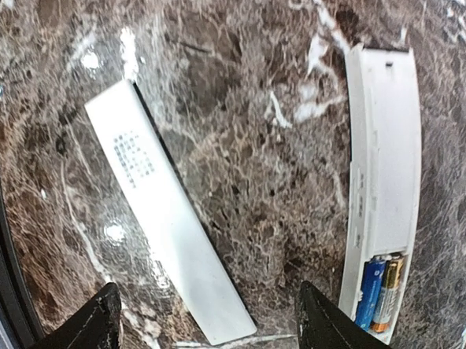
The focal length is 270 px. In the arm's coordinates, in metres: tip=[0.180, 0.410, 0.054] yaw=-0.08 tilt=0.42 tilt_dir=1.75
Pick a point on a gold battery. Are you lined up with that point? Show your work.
Gold battery: at (384, 309)
Going straight down, the gripper lands at: (215, 264)
Gap right in the picture ≈ 0.084 m
Gap up in the picture ≈ -0.021 m
Picture right, in the arm's axes = (cos(yaw), sin(yaw)) = (cos(-0.08), sin(-0.08)) = (0.997, -0.080)
Picture up, in the arm's axes = (-sin(yaw), cos(yaw)) = (0.080, 0.997)
Move = gap right × picture right + gap up × picture up = 0.084 × (0.997, -0.080) + (-0.021) × (0.080, 0.997) = (0.082, -0.028) m
Goal = tip + move = (0.180, 0.410) + (0.082, -0.028) = (0.262, 0.382) m
Distance to move = √(0.082² + (-0.028)²) = 0.087 m
Lined up (within 0.02 m)? 0.087 ≥ 0.02, so no
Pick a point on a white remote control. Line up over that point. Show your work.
White remote control: at (152, 188)
Going straight down, the gripper lands at: (215, 264)
Gap right in the picture ≈ -0.030 m
Gap up in the picture ≈ 0.038 m
Picture right, in the arm's axes = (cos(yaw), sin(yaw)) = (cos(-0.08), sin(-0.08)) = (0.997, -0.080)
Picture up, in the arm's axes = (-sin(yaw), cos(yaw)) = (0.080, 0.997)
Move = gap right × picture right + gap up × picture up = -0.030 × (0.997, -0.080) + 0.038 × (0.080, 0.997) = (-0.027, 0.040) m
Goal = tip + move = (0.180, 0.410) + (-0.027, 0.040) = (0.153, 0.450) m
Distance to move = √((-0.027)² + 0.040²) = 0.048 m
Lined up before moving (within 0.02 m)? 0.048 ≥ 0.02, so no
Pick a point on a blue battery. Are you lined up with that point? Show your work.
Blue battery: at (374, 268)
Going straight down, the gripper lands at: (215, 264)
Gap right in the picture ≈ 0.073 m
Gap up in the picture ≈ 0.003 m
Picture right, in the arm's axes = (cos(yaw), sin(yaw)) = (cos(-0.08), sin(-0.08)) = (0.997, -0.080)
Picture up, in the arm's axes = (-sin(yaw), cos(yaw)) = (0.080, 0.997)
Move = gap right × picture right + gap up × picture up = 0.073 × (0.997, -0.080) + 0.003 × (0.080, 0.997) = (0.073, -0.003) m
Goal = tip + move = (0.180, 0.410) + (0.073, -0.003) = (0.253, 0.407) m
Distance to move = √(0.073² + (-0.003)²) = 0.073 m
Lined up (within 0.02 m)? 0.073 ≥ 0.02, so no
